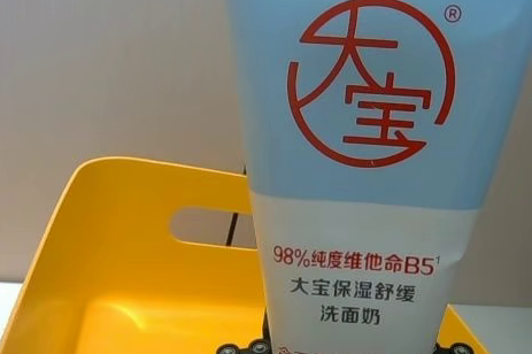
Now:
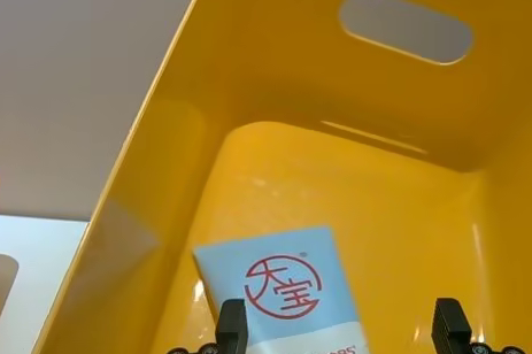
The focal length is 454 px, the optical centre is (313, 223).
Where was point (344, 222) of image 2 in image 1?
hidden
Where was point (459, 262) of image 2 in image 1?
hidden
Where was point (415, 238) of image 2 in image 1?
hidden
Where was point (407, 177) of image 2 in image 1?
hidden
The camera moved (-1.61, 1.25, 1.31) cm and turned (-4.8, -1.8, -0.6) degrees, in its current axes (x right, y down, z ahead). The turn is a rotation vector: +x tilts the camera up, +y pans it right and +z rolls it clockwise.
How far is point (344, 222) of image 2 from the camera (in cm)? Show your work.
Same point in image 1: hidden, so can't triangulate
Depth by eye ≈ 25.0 cm
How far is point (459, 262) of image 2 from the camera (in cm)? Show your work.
Same point in image 1: hidden, so can't triangulate
Depth by eye ≈ 25.7 cm
